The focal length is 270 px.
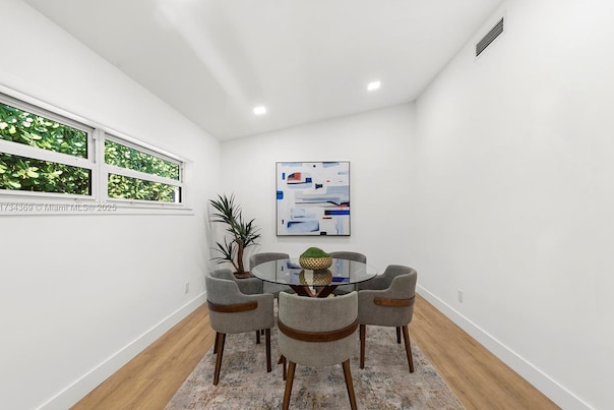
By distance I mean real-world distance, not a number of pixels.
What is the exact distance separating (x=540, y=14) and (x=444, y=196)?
79.9 inches

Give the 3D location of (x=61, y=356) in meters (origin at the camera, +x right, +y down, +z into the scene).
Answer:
(-1.66, 1.03, 1.84)

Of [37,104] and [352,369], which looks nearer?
[37,104]

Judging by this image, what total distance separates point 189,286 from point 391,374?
8.78 feet

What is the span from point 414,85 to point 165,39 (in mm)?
3316

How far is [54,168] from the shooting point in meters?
1.94

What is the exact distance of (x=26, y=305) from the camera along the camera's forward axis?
5.42 ft

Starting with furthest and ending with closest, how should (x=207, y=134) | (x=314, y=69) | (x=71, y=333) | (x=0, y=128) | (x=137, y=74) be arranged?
1. (x=207, y=134)
2. (x=314, y=69)
3. (x=137, y=74)
4. (x=71, y=333)
5. (x=0, y=128)

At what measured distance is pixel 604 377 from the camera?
1556 millimetres

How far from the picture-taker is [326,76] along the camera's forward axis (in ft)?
10.6

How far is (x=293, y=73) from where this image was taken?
3007 millimetres

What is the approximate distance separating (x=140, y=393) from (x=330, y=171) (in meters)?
3.71

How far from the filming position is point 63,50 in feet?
6.22

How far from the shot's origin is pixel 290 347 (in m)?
1.76

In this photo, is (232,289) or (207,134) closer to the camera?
(232,289)

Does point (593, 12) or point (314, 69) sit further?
point (314, 69)

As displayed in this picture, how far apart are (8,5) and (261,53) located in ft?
5.26

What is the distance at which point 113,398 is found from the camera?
195 centimetres

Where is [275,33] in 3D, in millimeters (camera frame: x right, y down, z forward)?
(-256, -1436, 2282)

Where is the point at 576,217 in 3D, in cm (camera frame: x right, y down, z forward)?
(178, 8, 174)

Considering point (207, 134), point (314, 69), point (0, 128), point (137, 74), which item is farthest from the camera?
point (207, 134)

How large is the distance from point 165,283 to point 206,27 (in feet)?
8.44

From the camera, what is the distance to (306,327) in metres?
1.69
